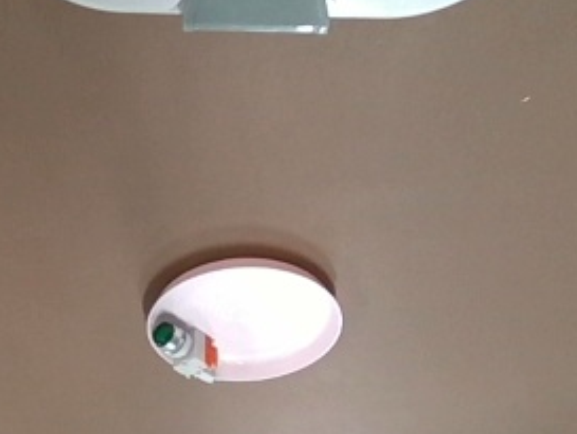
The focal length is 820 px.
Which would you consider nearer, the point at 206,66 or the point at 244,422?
the point at 206,66

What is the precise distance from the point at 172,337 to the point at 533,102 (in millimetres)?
379

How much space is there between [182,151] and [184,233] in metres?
0.097

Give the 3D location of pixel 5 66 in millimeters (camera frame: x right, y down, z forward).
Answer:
(-199, -106, 557)

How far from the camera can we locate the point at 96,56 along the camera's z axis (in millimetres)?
558

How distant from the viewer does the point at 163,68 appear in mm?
574

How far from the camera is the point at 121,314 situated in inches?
30.61

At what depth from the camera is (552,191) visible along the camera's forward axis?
0.702 m

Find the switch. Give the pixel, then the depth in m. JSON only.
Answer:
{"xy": [184, 348], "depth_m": 0.789}

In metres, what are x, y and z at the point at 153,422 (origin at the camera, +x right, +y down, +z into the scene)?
(-0.159, 0.240, 0.935)

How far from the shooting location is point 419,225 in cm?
71.9

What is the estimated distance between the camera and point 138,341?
81.3cm

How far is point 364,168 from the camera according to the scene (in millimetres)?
664

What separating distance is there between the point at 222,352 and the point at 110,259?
174mm

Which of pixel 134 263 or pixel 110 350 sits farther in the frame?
pixel 110 350

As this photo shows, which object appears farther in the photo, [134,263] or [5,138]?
[134,263]

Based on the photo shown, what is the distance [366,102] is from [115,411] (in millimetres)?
496

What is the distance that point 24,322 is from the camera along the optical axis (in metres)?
0.777
